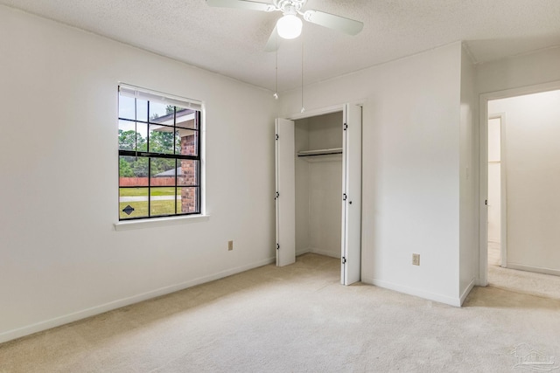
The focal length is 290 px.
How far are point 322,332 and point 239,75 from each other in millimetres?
2946

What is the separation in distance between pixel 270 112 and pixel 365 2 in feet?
7.37

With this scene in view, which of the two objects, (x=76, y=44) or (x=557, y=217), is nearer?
(x=76, y=44)

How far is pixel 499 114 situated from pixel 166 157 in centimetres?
437

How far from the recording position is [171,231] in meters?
3.14

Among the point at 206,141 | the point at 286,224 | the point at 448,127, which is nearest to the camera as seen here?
the point at 448,127

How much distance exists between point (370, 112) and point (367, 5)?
4.42 feet

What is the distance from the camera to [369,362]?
191cm

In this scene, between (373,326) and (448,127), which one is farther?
(448,127)

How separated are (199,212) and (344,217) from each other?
1687 mm

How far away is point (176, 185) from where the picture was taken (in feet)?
10.8

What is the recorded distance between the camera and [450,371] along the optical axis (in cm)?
183

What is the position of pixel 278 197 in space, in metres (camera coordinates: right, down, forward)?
(-0.02, 0.16, 4.06)

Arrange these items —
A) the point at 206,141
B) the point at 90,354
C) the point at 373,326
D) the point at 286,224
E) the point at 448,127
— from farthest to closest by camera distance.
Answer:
the point at 286,224
the point at 206,141
the point at 448,127
the point at 373,326
the point at 90,354

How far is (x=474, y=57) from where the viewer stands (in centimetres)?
306

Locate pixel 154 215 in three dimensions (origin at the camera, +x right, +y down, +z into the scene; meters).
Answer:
(-1.31, 0.30, 3.09)

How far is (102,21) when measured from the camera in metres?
2.39

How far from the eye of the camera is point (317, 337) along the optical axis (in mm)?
2219

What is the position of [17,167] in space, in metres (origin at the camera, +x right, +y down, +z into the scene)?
(-1.97, -0.14, 2.22)

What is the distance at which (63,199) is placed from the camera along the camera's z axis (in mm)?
2434

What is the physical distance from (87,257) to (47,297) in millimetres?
385

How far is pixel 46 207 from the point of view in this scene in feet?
7.71

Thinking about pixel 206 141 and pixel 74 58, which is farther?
pixel 206 141
